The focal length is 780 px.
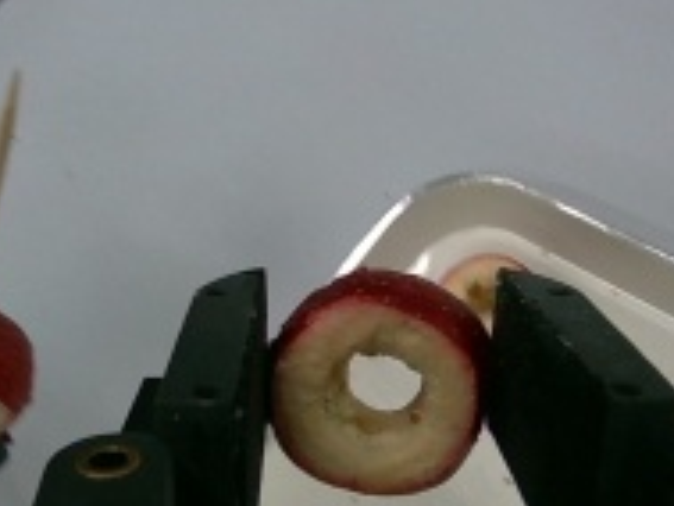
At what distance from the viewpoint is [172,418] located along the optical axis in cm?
7.1

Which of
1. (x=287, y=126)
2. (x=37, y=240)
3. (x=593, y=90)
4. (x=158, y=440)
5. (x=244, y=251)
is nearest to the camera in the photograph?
(x=158, y=440)

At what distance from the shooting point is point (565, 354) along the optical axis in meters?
0.078

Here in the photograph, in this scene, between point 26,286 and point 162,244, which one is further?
point 26,286

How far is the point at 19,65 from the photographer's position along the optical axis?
0.402 meters

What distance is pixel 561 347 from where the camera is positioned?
0.080m

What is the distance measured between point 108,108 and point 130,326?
0.118m

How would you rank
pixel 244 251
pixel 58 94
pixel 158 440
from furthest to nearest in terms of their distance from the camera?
pixel 58 94
pixel 244 251
pixel 158 440

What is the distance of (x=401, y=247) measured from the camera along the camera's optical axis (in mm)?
238

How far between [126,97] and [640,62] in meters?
0.215

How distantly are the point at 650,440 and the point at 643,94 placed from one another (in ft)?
0.631

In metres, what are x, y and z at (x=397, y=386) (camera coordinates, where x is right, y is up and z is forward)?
(0.017, -0.039, 0.223)

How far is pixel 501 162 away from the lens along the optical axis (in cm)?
24.8

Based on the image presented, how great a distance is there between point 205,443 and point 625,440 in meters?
0.038

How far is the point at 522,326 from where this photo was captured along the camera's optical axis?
3.53 inches

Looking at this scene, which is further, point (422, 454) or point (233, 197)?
point (233, 197)

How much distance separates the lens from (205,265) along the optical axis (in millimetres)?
280

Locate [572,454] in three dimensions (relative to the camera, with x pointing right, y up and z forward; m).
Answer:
(0.023, -0.020, 0.076)

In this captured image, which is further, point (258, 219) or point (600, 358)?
point (258, 219)

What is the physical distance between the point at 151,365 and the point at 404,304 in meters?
0.201

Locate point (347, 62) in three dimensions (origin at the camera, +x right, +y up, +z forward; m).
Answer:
(0.004, 0.073, 0.299)

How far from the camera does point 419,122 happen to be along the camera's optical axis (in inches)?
10.63
